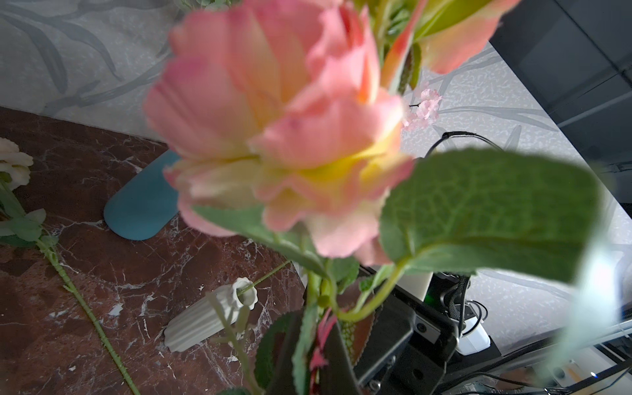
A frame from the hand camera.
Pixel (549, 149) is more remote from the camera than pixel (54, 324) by 35.5 centimeters.
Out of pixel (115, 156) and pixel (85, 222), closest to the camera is pixel (85, 222).
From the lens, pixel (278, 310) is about 67.7 centimeters away.
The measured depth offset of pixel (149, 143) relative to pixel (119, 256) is 18.9 centimeters.
